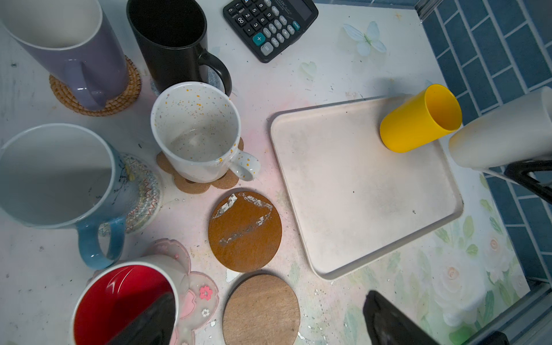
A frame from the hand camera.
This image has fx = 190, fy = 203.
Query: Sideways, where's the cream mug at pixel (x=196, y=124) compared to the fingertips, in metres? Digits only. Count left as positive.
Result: 0.102
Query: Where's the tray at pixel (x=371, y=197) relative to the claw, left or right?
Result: right
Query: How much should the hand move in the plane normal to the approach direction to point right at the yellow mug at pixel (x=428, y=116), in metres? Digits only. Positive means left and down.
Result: (-0.257, -0.044)
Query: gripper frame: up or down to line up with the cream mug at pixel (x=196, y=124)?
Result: up
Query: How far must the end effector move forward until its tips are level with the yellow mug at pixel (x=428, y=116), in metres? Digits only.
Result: 0.257
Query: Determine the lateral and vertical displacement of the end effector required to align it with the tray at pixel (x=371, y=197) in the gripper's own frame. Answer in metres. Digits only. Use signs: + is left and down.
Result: (-0.198, 0.094)
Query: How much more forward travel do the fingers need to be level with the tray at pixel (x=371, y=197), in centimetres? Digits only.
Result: 25.8
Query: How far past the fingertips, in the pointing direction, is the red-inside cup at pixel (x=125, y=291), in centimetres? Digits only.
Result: 9.5
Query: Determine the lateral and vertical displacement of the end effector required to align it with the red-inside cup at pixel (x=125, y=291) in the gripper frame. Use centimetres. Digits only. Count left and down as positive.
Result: (16.9, 11.9)
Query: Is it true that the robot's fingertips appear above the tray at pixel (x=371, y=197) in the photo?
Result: no
